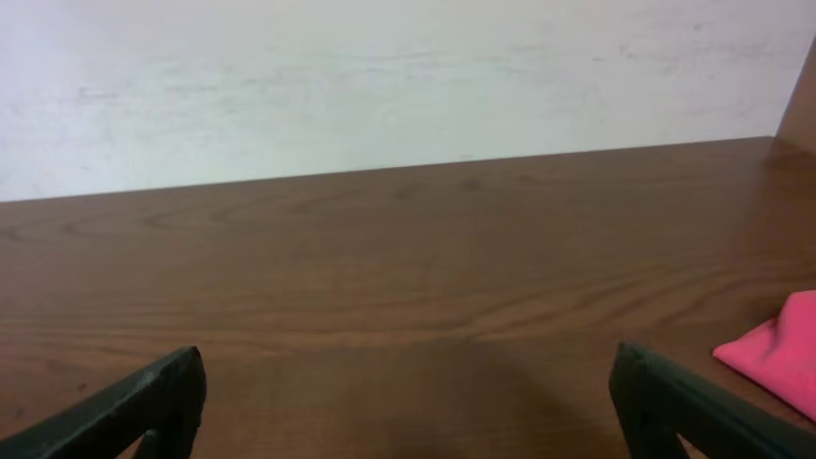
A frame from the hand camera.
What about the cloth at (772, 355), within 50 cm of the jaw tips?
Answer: Yes
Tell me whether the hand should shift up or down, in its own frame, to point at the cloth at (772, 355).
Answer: Down
